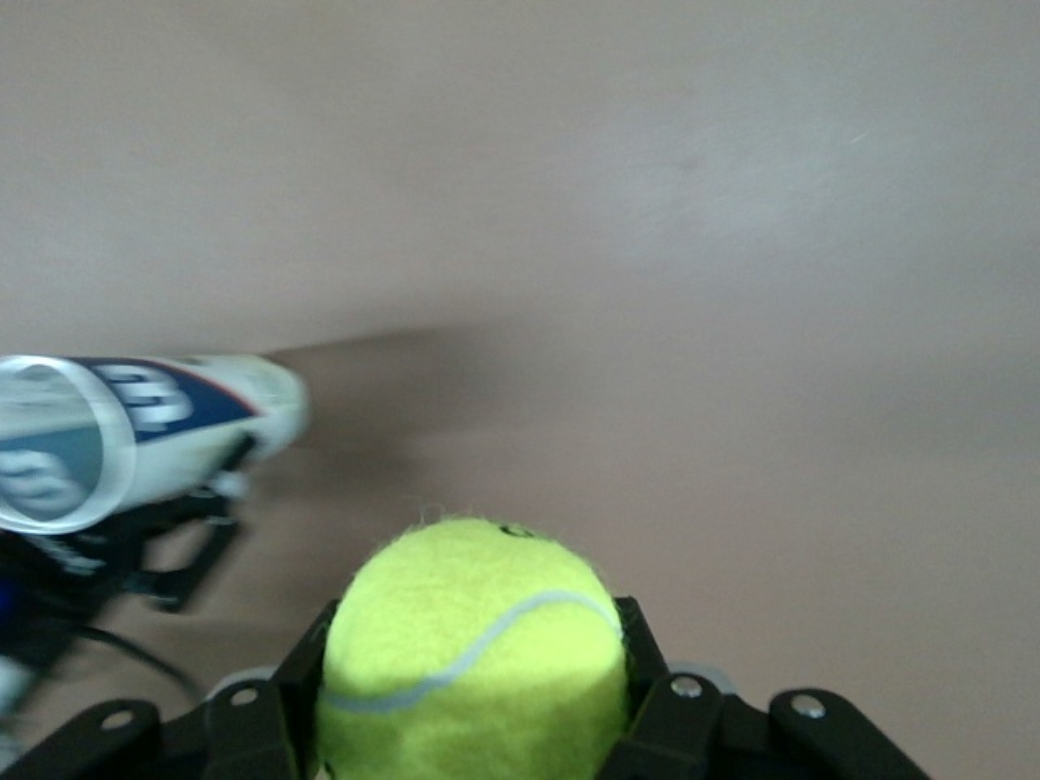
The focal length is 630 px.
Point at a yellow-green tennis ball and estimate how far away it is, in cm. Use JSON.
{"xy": [475, 649], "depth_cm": 11.0}
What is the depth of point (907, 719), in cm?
51.3
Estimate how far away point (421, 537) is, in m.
0.134
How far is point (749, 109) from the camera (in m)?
0.415
